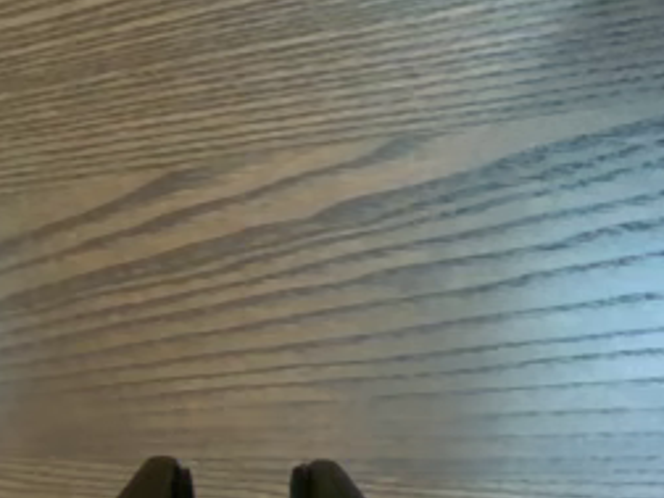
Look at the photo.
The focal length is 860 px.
<question>Tell me the distance from the viewpoint to the surface at (114, 412). Measure in m. A rough figure will do. Reply in plain English.</question>
<answer>I'd estimate 0.33 m.</answer>
<question>Tell me the distance from the viewpoint to the surface at (212, 214). Measure in m. A rough figure will do. Reply in plain English.</question>
<answer>I'd estimate 0.27 m.</answer>
<question>Tell me the distance from the viewpoint to the surface at (367, 256). Measure in m. A rough figure will do. Reply in plain English.</question>
<answer>I'd estimate 0.25 m.</answer>
<question>Tell me the distance from the viewpoint to the surface at (241, 459). Measure in m. A rough figure will do. Reply in plain English.</question>
<answer>I'd estimate 0.31 m.</answer>
<question>Tell me the distance from the viewpoint to the surface at (607, 17). Measure in m. A rough figure will do. Reply in plain English.</question>
<answer>I'd estimate 0.20 m.</answer>
